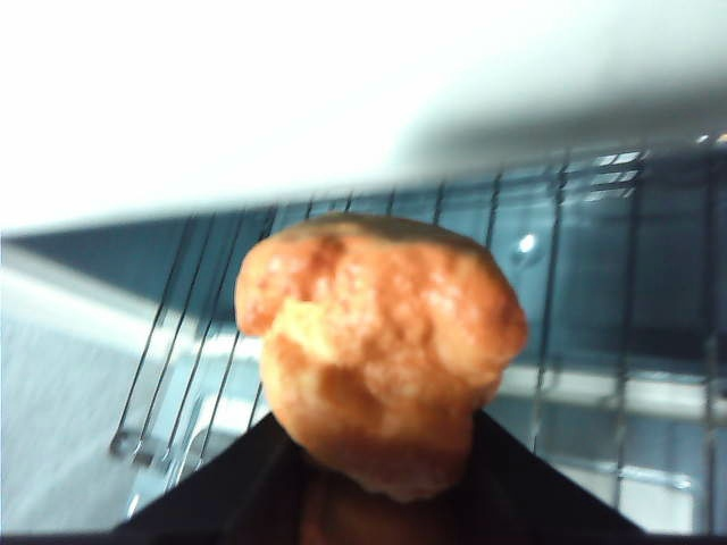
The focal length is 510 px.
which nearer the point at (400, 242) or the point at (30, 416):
the point at (400, 242)
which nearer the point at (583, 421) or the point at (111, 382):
the point at (583, 421)
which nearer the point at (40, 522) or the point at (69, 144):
the point at (69, 144)
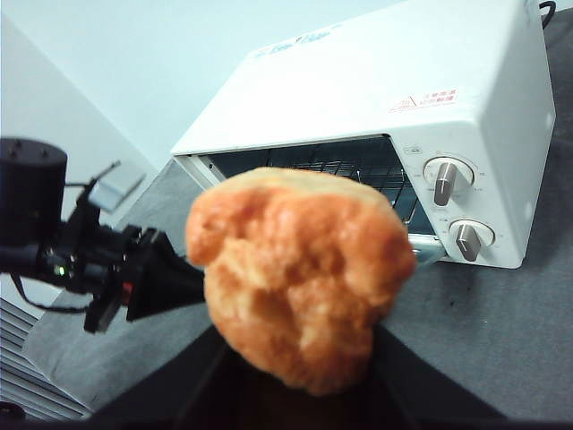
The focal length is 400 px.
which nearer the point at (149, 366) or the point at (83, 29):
the point at (149, 366)
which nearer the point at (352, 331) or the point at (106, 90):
the point at (352, 331)
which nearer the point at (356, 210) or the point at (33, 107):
the point at (356, 210)
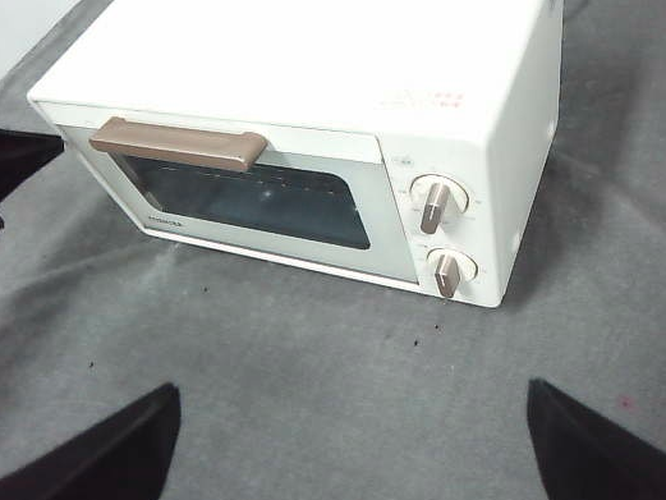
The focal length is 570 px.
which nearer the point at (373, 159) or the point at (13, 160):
the point at (373, 159)
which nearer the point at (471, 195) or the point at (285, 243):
the point at (471, 195)
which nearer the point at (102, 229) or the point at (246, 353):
the point at (246, 353)
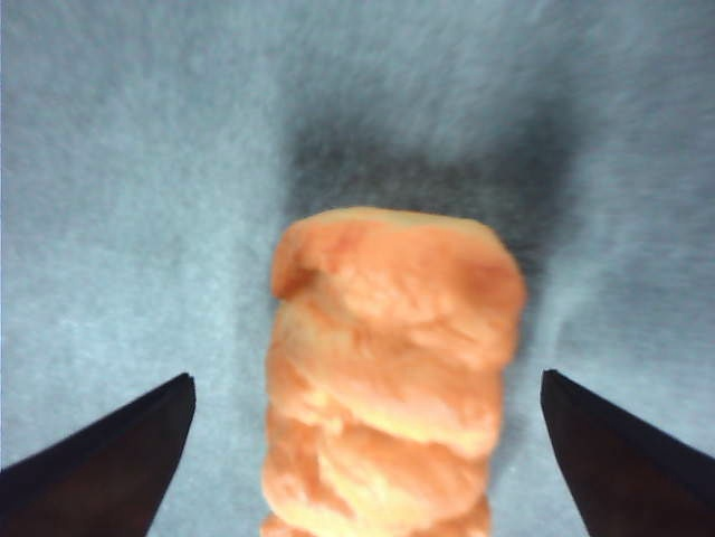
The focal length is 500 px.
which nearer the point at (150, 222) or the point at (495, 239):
the point at (495, 239)
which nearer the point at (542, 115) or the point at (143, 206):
the point at (542, 115)
